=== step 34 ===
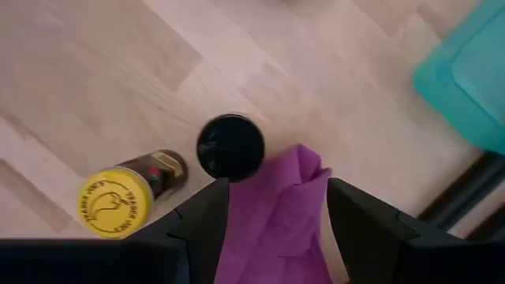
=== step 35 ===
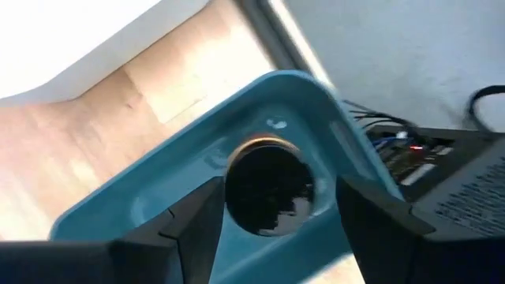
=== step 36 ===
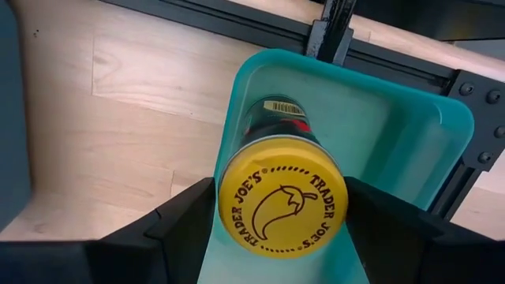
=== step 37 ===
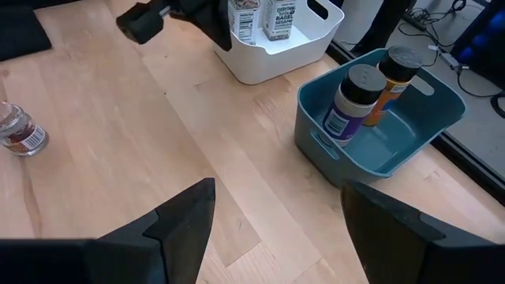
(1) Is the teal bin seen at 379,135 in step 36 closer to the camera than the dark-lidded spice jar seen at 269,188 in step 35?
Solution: No.
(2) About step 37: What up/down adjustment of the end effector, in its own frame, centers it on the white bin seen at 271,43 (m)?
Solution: 0.062 up
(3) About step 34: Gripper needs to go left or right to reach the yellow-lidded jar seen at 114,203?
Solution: left
